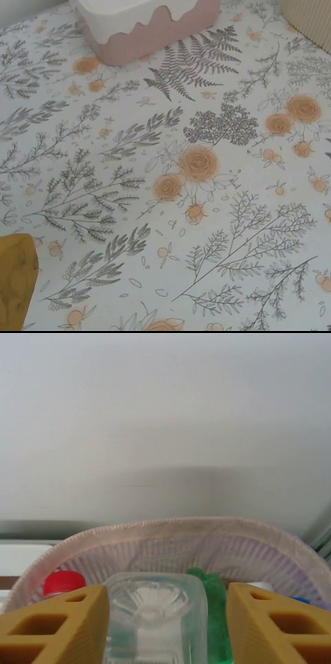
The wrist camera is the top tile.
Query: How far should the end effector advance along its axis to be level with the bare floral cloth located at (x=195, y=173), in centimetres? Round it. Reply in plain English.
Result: Roughly 24 centimetres.
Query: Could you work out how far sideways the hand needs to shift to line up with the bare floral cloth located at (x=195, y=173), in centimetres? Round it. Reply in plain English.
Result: From here, 1 centimetre to the right.
